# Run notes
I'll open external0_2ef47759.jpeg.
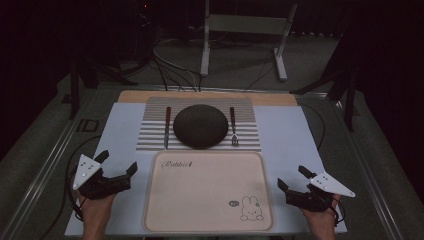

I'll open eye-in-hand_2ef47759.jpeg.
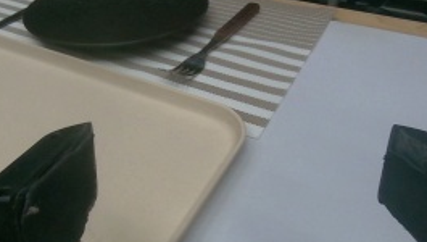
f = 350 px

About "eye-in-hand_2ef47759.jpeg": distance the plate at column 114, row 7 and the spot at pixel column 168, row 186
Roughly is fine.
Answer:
30cm
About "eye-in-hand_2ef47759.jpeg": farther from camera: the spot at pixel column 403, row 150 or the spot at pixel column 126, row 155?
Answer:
the spot at pixel column 126, row 155
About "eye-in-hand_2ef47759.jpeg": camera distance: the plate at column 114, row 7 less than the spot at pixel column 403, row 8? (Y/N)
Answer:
Y
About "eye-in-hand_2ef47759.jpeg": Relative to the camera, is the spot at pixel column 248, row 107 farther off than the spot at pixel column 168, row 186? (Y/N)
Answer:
Y
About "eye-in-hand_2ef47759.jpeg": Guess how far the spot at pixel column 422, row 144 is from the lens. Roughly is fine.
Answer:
8cm
